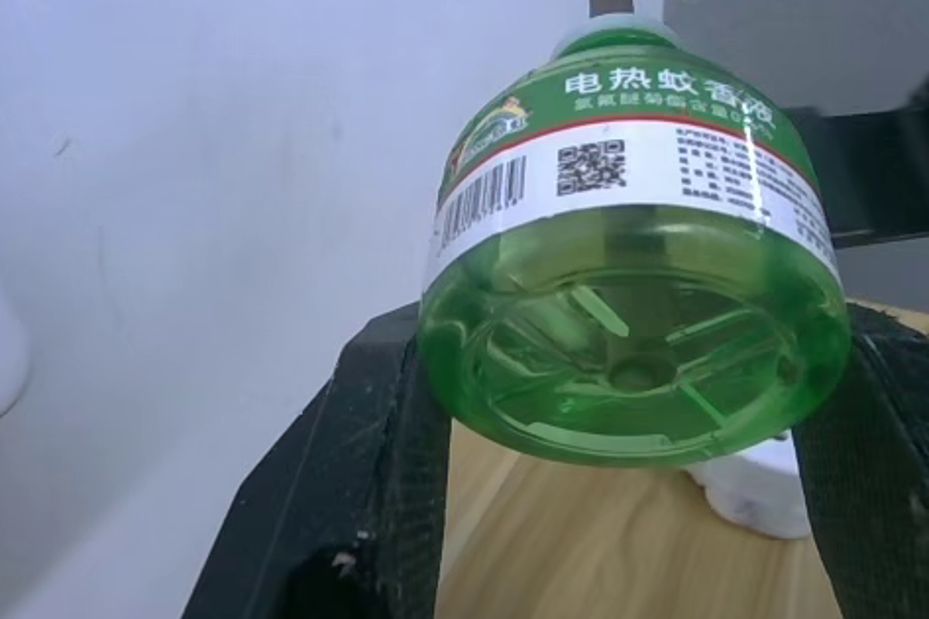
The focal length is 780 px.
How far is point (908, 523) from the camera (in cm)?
6.5
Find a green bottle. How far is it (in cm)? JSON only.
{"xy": [635, 305], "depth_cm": 7.1}
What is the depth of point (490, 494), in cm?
36.1
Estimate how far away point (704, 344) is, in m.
0.075
